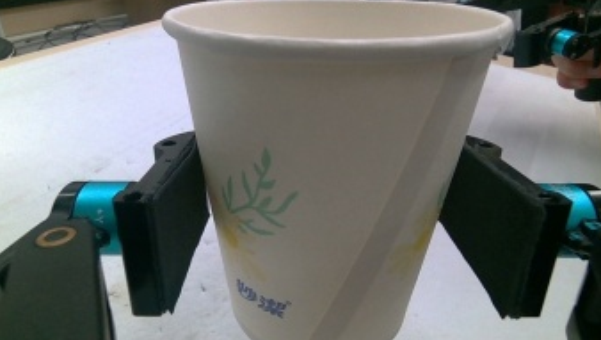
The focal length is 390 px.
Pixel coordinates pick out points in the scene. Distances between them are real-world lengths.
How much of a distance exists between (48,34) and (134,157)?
8.204 feet

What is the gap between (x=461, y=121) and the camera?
0.231 ft

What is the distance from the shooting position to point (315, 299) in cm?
8.2

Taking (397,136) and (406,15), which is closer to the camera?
(397,136)

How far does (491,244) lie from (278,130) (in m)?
0.05

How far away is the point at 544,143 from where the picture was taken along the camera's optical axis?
13.08 inches

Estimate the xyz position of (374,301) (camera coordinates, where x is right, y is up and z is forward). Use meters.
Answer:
(0.016, -0.028, 0.085)

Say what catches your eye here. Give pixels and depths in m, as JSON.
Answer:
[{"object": "cup", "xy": [329, 162], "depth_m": 0.065}]

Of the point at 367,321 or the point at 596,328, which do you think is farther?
the point at 367,321

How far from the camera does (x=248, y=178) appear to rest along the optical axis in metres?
0.07

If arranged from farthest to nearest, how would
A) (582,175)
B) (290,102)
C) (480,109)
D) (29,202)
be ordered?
(480,109) → (582,175) → (29,202) → (290,102)

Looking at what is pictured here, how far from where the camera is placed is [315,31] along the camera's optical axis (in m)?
0.11

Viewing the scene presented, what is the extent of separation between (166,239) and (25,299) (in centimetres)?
2.5

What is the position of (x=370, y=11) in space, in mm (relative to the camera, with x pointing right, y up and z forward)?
(20, 45, 108)

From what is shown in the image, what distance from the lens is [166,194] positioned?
0.236 feet

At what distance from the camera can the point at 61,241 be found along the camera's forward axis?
0.06 m

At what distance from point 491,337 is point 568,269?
0.07m

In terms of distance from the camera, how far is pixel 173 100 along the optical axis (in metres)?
0.33
